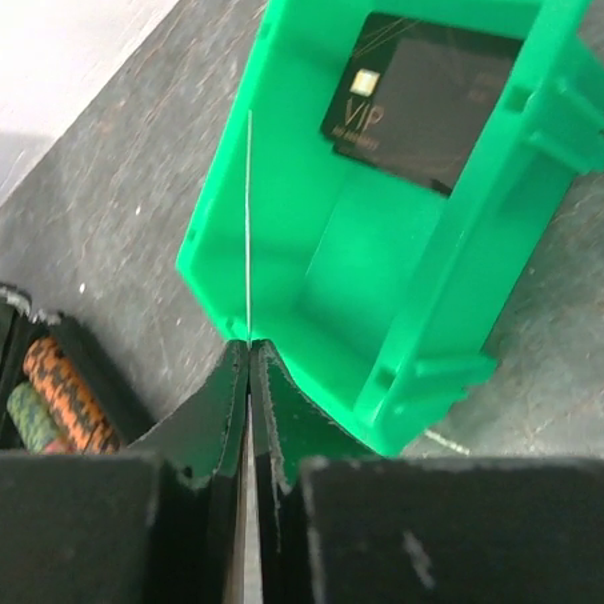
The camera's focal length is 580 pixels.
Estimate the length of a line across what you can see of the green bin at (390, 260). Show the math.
Real size ≈ 13.1 cm
Opposite edges: (228, 120), (543, 231)
Apparent size = √((543 - 228)² + (231 - 120)²) = 334 px
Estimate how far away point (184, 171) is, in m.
0.390
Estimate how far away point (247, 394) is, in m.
0.105
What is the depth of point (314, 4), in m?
0.226
